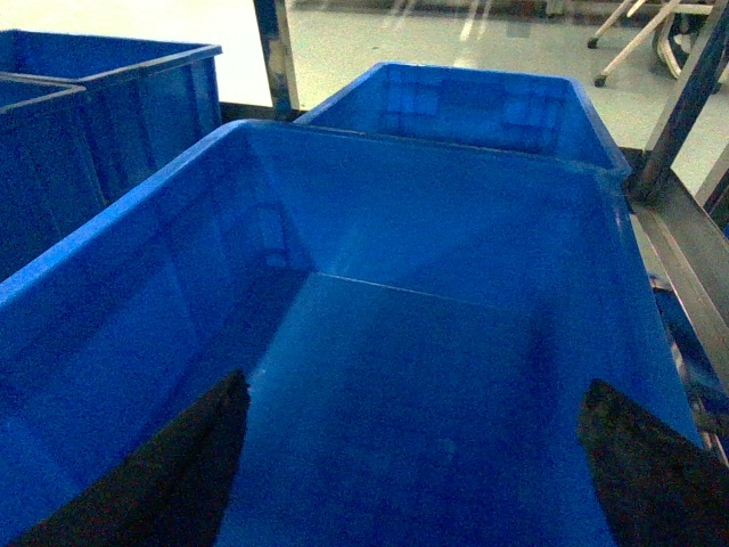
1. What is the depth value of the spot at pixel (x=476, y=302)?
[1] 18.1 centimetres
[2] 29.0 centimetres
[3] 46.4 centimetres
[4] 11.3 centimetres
3
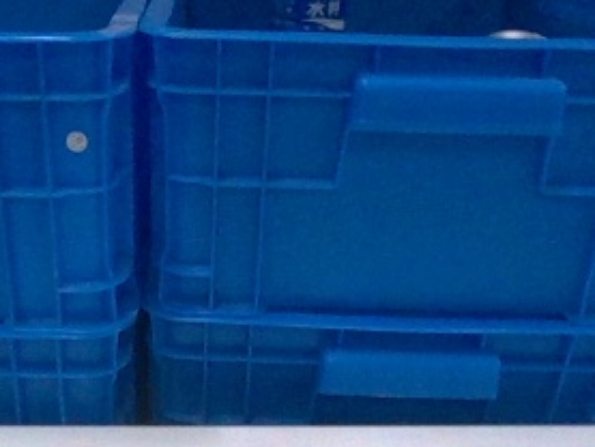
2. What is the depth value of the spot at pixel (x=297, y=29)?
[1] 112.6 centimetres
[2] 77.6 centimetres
2
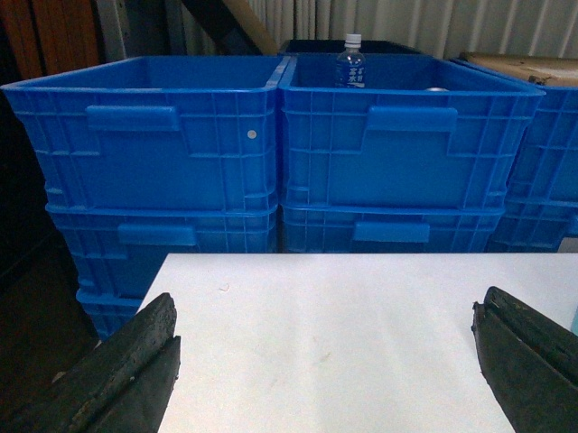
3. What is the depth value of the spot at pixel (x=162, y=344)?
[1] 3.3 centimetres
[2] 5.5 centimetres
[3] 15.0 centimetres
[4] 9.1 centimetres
4
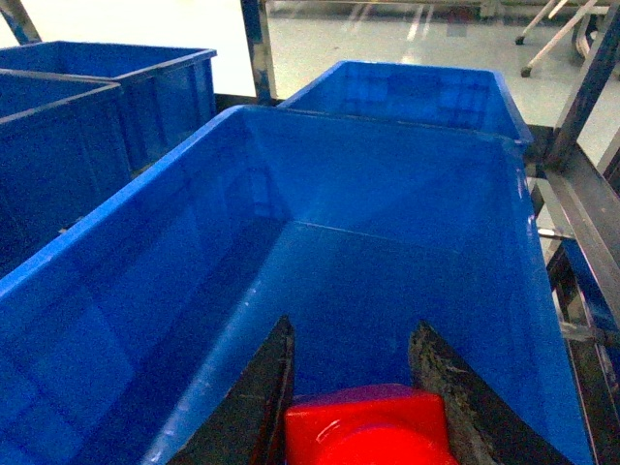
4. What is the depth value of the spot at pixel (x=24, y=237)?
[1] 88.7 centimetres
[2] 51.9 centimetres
2
